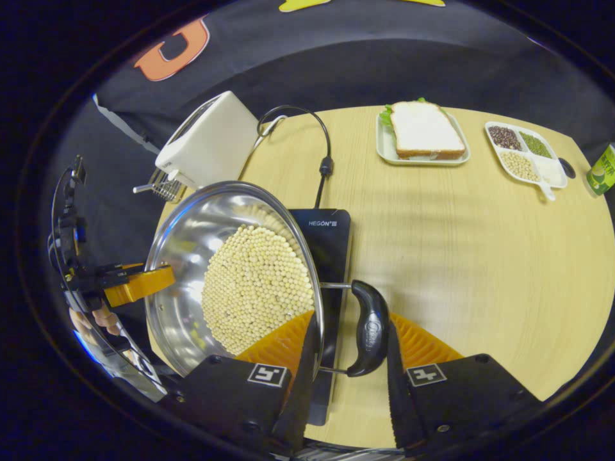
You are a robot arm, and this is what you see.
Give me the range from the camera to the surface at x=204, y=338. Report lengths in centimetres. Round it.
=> approx. 23 centimetres
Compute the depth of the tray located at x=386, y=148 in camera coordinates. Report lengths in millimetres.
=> approx. 293 millimetres
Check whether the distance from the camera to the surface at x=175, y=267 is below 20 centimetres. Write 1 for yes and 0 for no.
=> 0
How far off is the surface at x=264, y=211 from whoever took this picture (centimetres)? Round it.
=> approx. 21 centimetres
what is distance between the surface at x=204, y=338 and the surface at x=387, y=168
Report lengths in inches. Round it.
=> approx. 15 inches
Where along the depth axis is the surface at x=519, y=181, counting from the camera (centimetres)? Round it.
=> approx. 19 centimetres
